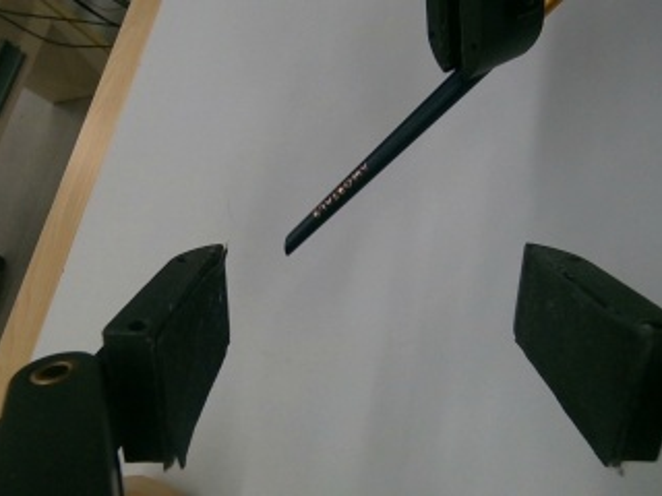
> How far is the point at (x=607, y=25) from where the picture was taken? [cm]
approximately 21.5 cm
> Would the point at (x=472, y=137) be farther from the viewpoint than the point at (x=327, y=213)? True or false?
true
> Given the point at (x=352, y=77) and the point at (x=224, y=27), return the one farther from the camera.
the point at (x=224, y=27)
> The point at (x=561, y=447): less than 10 cm from camera? True or false?
false
> distance camera the point at (x=507, y=358)
[cm]
approximately 19.1 cm
